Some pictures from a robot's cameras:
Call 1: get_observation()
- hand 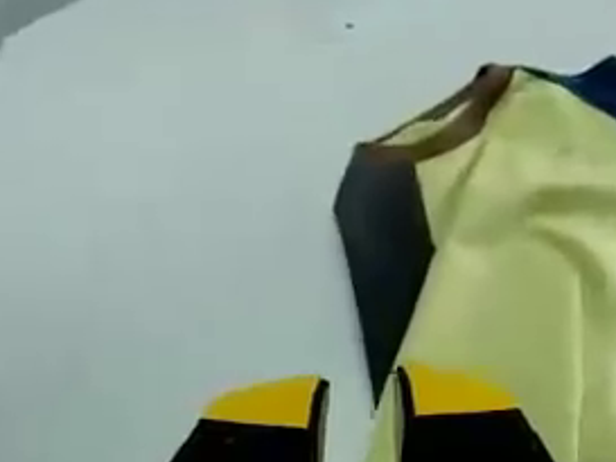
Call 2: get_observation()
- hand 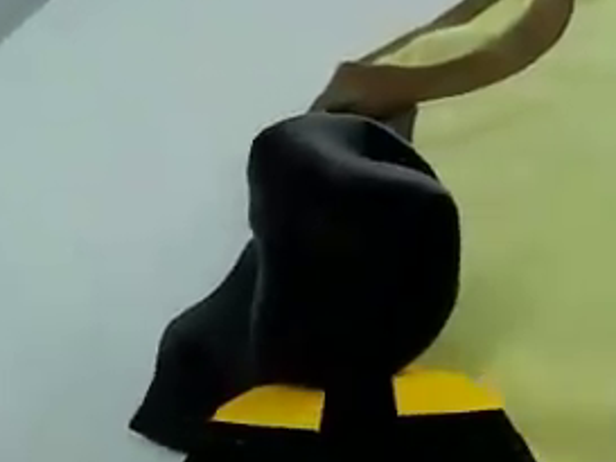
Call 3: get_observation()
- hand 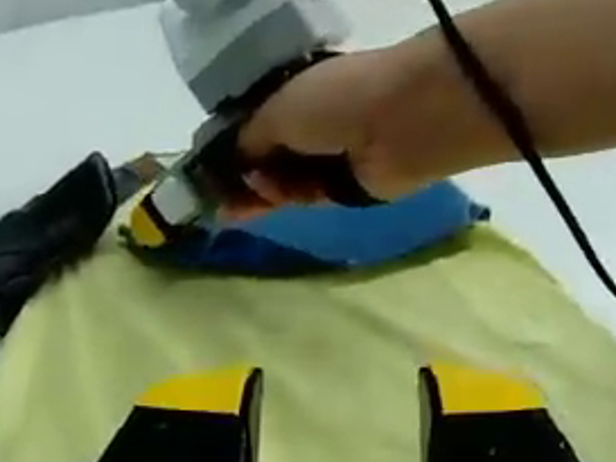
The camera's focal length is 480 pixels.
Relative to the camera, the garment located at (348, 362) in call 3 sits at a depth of two hundred fifty-four millimetres.
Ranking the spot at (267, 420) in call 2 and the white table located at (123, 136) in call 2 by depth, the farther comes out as the white table located at (123, 136) in call 2.
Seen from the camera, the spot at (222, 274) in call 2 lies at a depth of one hundred eighty-two millimetres.
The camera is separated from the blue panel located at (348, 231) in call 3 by three hundred thirty-three millimetres.
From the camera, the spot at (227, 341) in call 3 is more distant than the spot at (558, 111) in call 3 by one hundred thirty-four millimetres.
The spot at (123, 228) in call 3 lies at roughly three hundred thirty-three millimetres from the camera.
